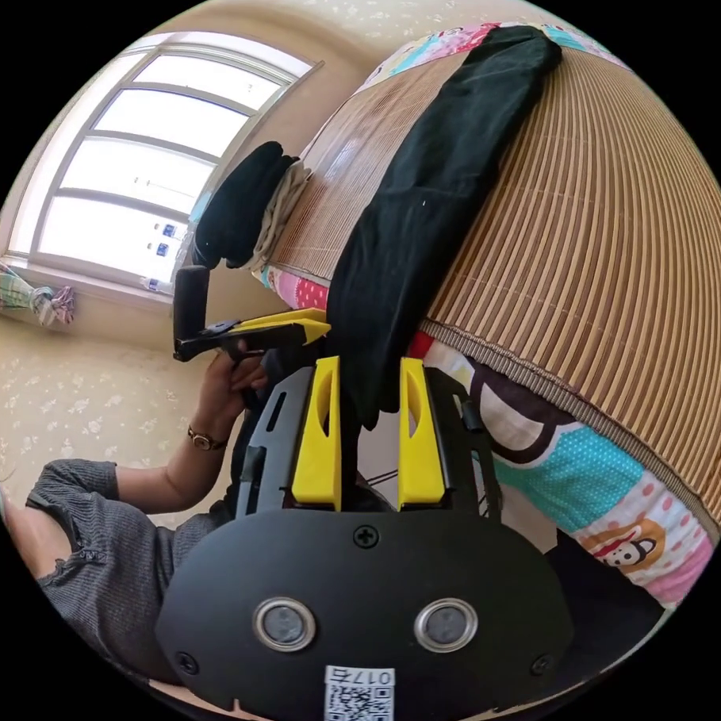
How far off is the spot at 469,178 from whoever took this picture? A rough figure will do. approx. 5in
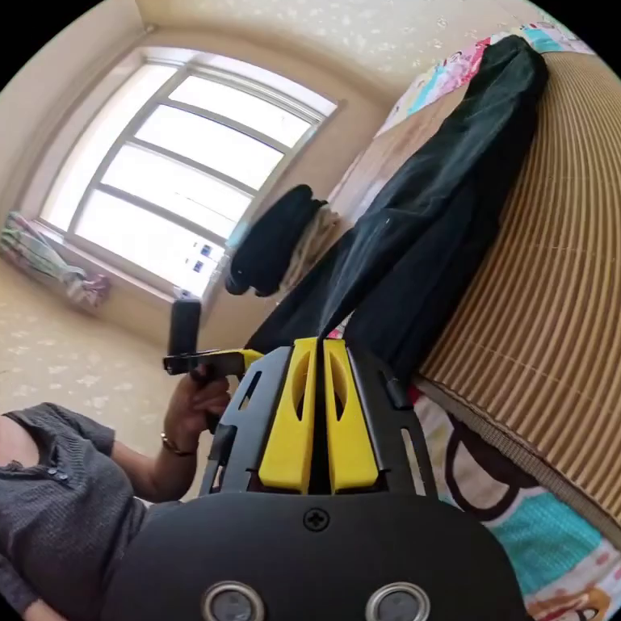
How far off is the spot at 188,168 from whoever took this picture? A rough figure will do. approx. 56in
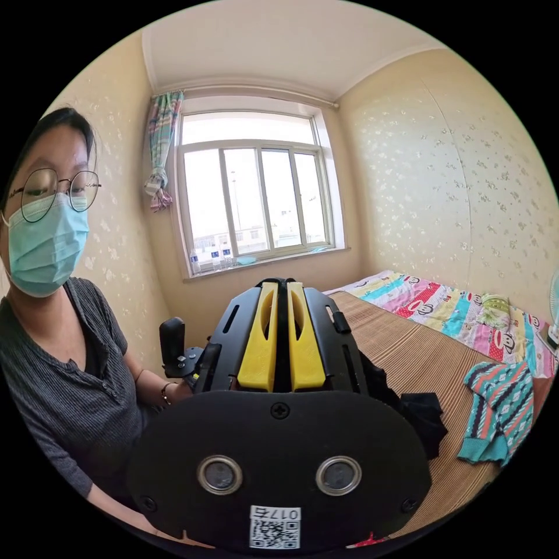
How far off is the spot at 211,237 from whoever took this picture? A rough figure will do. approx. 65in
